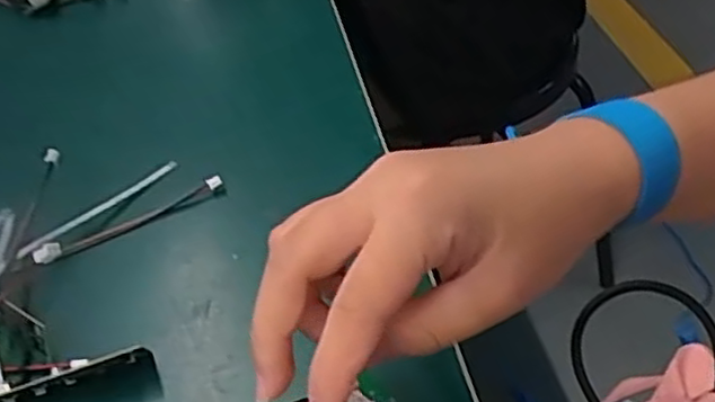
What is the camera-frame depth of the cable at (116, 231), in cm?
39.1
